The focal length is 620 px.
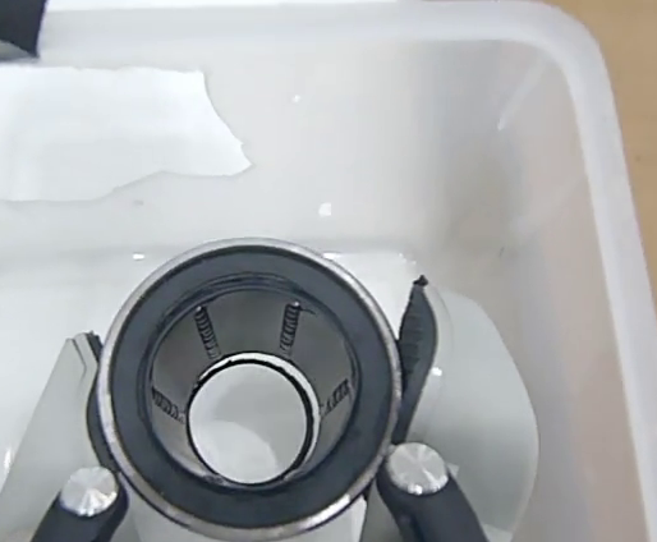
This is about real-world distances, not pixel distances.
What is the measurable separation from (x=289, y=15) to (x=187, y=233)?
3.67 inches

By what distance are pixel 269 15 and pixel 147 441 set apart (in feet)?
0.29

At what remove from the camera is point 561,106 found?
0.440 ft

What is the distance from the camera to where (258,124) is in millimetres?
156

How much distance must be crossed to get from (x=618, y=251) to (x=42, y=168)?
0.470ft

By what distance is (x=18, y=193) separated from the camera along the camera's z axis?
0.17m

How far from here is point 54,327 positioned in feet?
0.67

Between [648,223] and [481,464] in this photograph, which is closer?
[481,464]

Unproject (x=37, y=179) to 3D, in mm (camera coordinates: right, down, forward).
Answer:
(-83, -26, 170)

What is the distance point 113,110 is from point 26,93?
19mm

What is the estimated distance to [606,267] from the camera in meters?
0.12

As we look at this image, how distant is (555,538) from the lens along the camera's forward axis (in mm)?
130

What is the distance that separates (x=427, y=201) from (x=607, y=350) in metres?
0.09

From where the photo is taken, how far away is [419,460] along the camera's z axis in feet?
0.29

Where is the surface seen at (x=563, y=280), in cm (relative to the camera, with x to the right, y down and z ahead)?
(4.9, 0.2, 13.3)

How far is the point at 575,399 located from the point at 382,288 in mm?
98

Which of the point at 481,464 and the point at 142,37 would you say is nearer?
the point at 481,464

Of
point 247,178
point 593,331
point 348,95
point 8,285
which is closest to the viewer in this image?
point 593,331

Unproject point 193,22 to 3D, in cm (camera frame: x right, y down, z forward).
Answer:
(-2.9, -5.1, 13.0)

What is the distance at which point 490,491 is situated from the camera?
9.5 cm

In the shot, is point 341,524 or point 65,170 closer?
point 65,170

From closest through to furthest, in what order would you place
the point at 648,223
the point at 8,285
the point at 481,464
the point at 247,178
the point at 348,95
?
the point at 481,464, the point at 348,95, the point at 247,178, the point at 8,285, the point at 648,223

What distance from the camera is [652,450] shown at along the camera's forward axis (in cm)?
10.6
